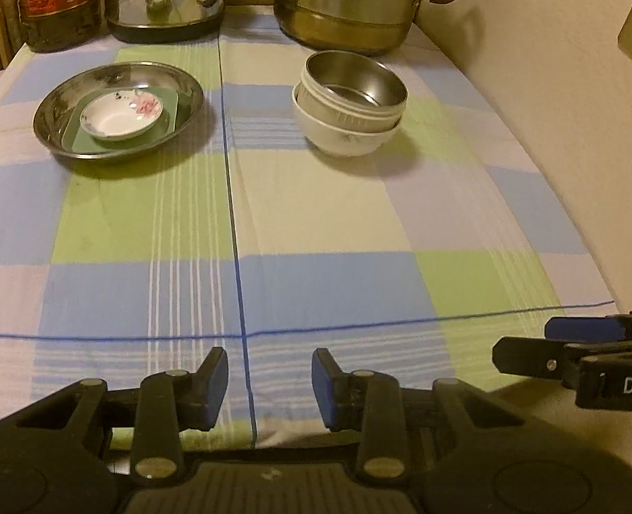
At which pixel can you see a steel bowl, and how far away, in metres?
(354, 84), 0.441 metres

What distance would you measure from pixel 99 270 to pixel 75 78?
11.92 inches

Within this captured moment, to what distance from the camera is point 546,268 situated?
1.343 ft

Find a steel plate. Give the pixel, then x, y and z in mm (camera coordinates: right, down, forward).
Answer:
[72, 108], at (-307, -194, 402)

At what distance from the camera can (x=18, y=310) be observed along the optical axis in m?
0.262

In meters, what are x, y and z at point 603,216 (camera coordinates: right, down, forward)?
(0.400, -0.056, 0.428)

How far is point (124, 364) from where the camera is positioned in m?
0.264

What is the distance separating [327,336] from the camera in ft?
1.029

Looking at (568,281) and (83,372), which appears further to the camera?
(568,281)

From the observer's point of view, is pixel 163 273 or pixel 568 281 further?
pixel 568 281

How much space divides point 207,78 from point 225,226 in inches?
11.08

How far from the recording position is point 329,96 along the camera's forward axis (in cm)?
35.4

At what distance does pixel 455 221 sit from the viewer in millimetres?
421

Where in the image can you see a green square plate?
(171, 121)

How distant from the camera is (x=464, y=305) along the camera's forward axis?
357 mm

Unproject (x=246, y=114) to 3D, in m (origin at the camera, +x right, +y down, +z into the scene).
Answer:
(-0.085, -0.180, 0.465)

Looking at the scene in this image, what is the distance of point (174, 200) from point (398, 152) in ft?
0.907

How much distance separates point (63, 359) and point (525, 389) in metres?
0.405

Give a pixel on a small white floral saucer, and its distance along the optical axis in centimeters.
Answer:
(121, 113), 42.4 centimeters

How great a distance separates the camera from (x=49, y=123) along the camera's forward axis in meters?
0.365

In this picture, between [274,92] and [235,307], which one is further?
[274,92]
